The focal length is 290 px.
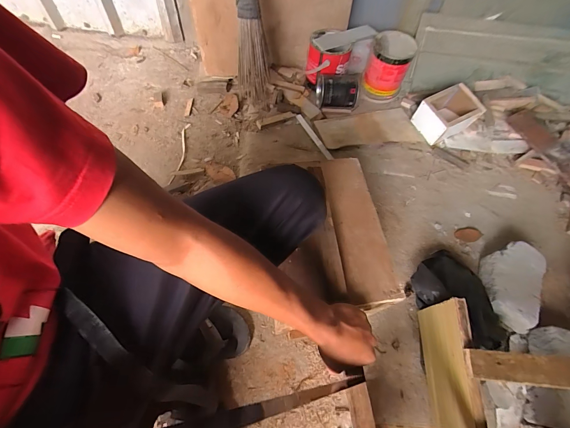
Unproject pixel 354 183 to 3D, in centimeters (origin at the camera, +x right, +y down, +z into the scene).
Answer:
(15.1, -6.5, 61.8)

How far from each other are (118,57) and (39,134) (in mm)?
1318

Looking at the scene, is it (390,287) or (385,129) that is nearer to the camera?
(390,287)

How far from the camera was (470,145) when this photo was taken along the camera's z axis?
0.991 meters

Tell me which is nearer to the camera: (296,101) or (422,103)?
(422,103)

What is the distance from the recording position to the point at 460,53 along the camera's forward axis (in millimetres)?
1054

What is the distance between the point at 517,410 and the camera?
0.615 meters

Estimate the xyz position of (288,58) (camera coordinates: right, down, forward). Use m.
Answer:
(0.012, -0.610, 1.122)

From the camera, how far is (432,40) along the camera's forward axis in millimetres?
1036

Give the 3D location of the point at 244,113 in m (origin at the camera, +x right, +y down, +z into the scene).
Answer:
(-0.147, -0.369, 1.048)

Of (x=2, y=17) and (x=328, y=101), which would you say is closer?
(x=2, y=17)

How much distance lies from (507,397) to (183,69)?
1457 mm

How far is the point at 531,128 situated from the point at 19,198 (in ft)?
4.454

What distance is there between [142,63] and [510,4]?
1.390m

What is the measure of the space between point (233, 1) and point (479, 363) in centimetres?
110.0

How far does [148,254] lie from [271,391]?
0.495 m

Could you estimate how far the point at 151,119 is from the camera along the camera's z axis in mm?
1027

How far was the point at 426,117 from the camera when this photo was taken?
965 mm

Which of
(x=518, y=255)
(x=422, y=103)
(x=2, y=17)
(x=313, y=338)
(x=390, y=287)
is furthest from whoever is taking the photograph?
(x=422, y=103)

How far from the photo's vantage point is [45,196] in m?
0.190

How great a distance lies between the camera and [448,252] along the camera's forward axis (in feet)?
2.510

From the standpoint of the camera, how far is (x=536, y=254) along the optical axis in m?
0.723

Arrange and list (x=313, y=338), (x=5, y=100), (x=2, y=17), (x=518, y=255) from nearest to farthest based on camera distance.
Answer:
1. (x=5, y=100)
2. (x=2, y=17)
3. (x=313, y=338)
4. (x=518, y=255)
